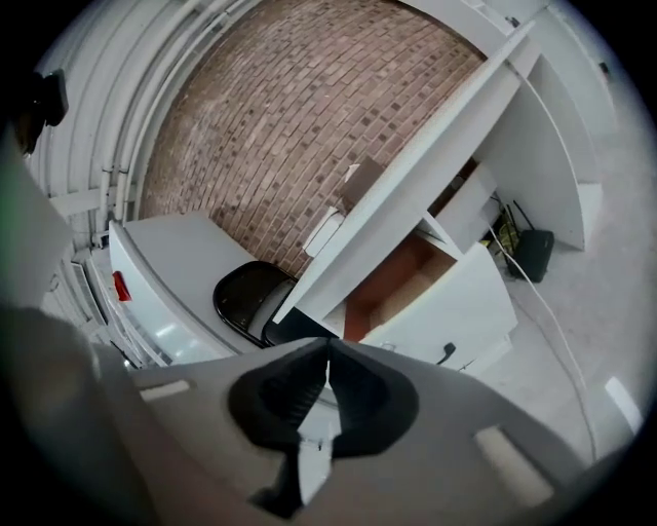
1. Is it the point at column 260, row 286 or the drawer at column 411, row 284 that's closer to the camera?
the drawer at column 411, row 284
2. quick check: the point at column 233, row 175 or the point at column 357, row 241 closer to cam?
the point at column 357, row 241
3. Quick one: the point at column 233, row 230 nearer the lens than the point at column 407, row 132?
nope
4. How much is the distance from the drawer at column 411, row 284 to the point at column 357, row 241?
24.7 cm
5. distance from camera to the point at column 307, row 194?
78.3 cm
6. Could you tell me how far apart the point at column 233, row 230 and the point at column 233, row 175 really are?
34.8 cm
